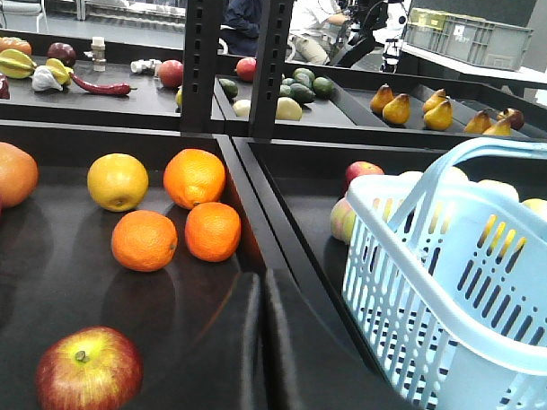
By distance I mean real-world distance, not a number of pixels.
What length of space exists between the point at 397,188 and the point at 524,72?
2.386 metres

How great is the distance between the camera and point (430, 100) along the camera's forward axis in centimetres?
139.6

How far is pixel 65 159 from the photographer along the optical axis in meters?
0.752

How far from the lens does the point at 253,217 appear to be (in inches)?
22.32

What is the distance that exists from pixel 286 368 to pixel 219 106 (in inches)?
37.14

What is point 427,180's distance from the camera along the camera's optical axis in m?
0.366

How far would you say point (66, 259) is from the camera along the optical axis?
538 millimetres

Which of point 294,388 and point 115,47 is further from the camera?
point 115,47

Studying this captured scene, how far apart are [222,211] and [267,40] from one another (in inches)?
14.05

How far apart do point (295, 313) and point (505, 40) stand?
2.613 meters

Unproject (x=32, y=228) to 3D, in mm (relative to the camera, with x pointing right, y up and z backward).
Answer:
(-318, -31, -585)

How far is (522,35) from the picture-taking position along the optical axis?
2280mm

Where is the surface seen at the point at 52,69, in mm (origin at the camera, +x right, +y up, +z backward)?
(-550, 338, -1092)

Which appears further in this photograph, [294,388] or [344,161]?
[344,161]

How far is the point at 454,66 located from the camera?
2300 millimetres

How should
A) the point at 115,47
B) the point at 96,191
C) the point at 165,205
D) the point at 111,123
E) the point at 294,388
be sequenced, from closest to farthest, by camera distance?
the point at 294,388, the point at 96,191, the point at 165,205, the point at 111,123, the point at 115,47

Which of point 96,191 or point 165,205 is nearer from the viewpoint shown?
point 96,191

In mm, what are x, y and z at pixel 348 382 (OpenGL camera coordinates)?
(12, -29, -73)

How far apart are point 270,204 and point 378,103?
2.869 ft

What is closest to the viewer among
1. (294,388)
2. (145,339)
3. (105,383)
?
(294,388)

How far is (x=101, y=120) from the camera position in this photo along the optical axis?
0.835m

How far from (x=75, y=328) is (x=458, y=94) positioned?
67.98 inches

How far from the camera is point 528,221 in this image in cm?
48.8
